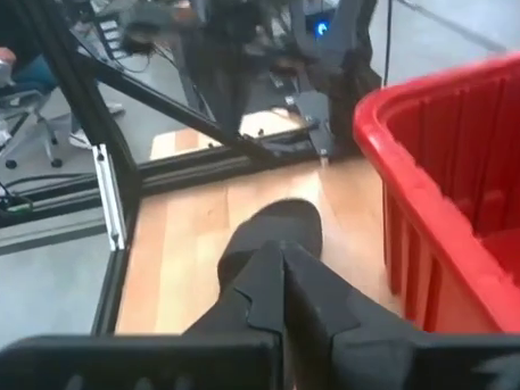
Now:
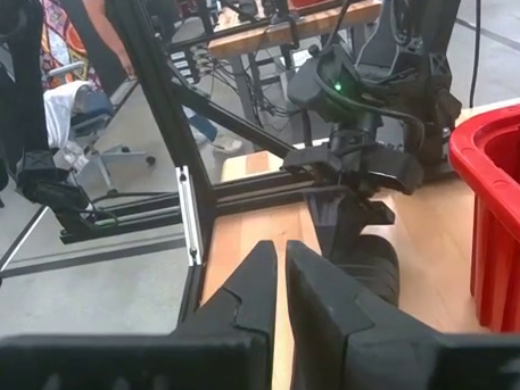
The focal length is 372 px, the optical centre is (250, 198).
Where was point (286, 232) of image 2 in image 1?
[212, 211]
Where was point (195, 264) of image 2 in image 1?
[117, 248]
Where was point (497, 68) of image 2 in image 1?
[428, 45]
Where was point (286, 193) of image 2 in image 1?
[213, 171]
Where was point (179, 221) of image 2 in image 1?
[99, 203]
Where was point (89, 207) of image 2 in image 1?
[0, 192]
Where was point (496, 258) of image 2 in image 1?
[400, 231]
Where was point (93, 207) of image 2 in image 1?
[6, 192]
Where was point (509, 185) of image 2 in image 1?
[407, 163]
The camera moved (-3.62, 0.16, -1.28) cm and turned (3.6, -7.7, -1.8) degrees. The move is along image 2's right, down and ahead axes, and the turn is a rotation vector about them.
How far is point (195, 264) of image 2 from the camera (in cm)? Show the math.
Same point in image 1: (117, 248)
Lens distortion: small
With the camera's turn undone = (117, 248) rotated by (-3.6, 7.7, 1.8) degrees = (168, 266)
Parallax in x = 168 - 195 = -27 px
Pixels from centre = 168 - 250 = -82 px
Depth = (focal length * move right - pixels from centre * move ahead) / parallax = (372 * (-3.62) - (-82) * (-1.28)) / (-27) = (-1346.64 - 104.96) / (-27) = -1451.6 / (-27) = 53.8 cm
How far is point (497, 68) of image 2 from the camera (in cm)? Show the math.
Same point in image 1: (428, 45)
Lens distortion: small
With the camera's turn undone = (428, 45) rotated by (-3.6, 7.7, 1.8) degrees = (494, 68)
Parallax in x = 494 - 497 = -3 px, too small to triangulate
Estimated depth ~ 262.3 cm
